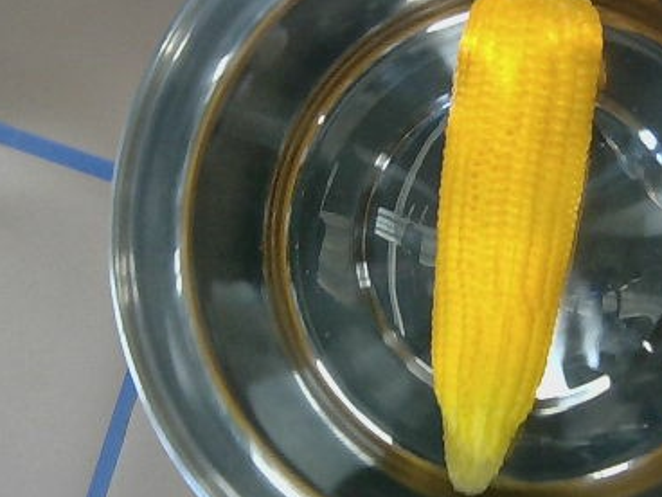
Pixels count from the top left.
Checking: how far is the point at (62,62) from my camera right now (centimetres)? No need to be exact. Don't use digits.
Forty-two centimetres.
How far away from the viewer does the point at (495,337) sit (centimetres)? No need to be exact. Don't use digits.
Twenty-six centimetres.
What's the distance from my viewpoint to the point at (538,496) (centimetres)? No need to be exact. Don't use digits.
Twenty-eight centimetres.
Quick one: depth of the point at (189,476) (centimetres)? No need to be exact. Don't use digits.
Twenty-six centimetres.
